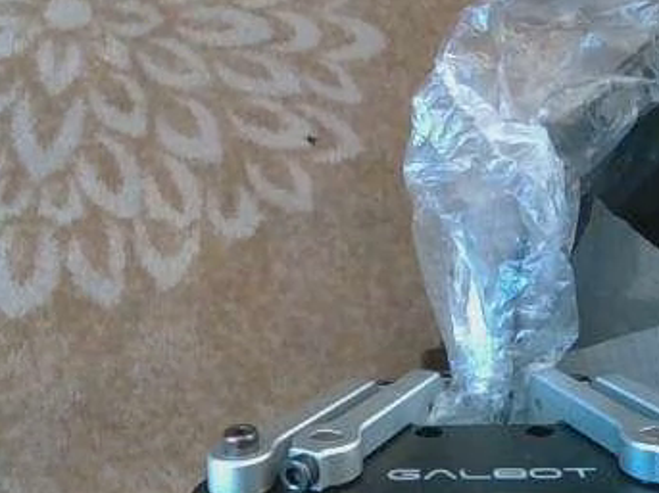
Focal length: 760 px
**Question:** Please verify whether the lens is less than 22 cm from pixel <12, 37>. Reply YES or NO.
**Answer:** NO

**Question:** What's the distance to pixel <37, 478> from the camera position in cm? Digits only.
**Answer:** 44.6

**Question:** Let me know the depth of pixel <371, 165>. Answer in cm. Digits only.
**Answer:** 55.1

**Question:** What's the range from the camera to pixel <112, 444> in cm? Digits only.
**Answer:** 45.8

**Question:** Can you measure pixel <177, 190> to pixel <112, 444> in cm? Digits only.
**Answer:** 16.4

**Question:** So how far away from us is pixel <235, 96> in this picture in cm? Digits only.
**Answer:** 55.6

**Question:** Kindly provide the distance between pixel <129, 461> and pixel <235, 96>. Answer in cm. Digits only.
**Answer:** 25.4

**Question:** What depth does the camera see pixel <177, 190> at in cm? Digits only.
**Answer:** 52.2

